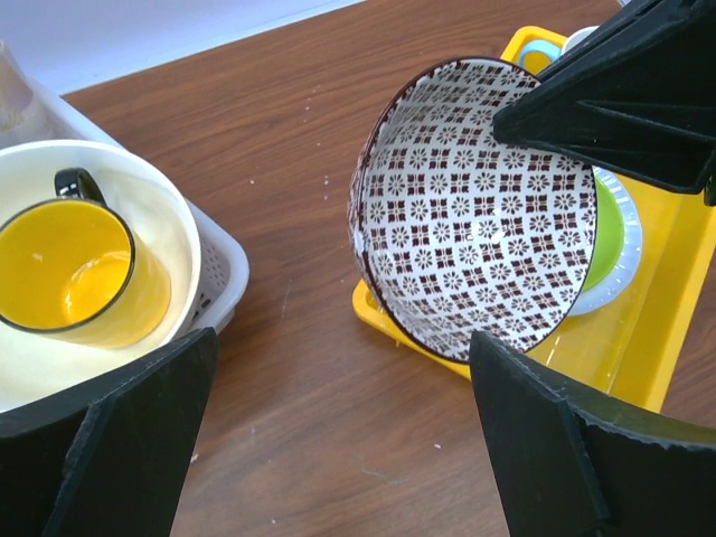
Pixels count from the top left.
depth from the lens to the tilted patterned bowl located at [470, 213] approx. 21.8cm
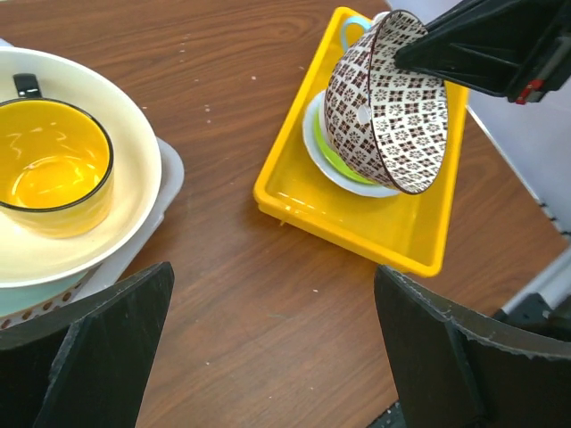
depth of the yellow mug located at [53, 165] approx. 30.4cm
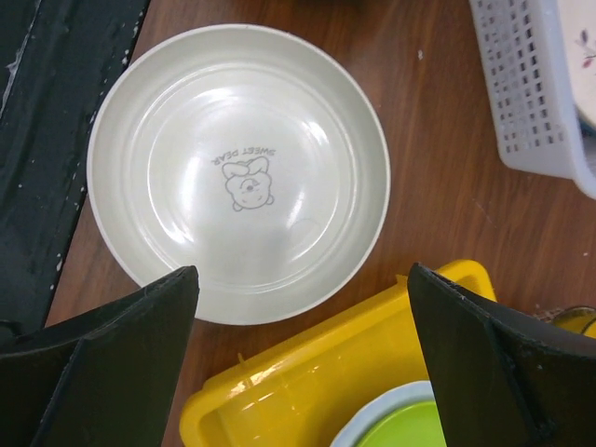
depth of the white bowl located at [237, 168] approx. 26.1cm
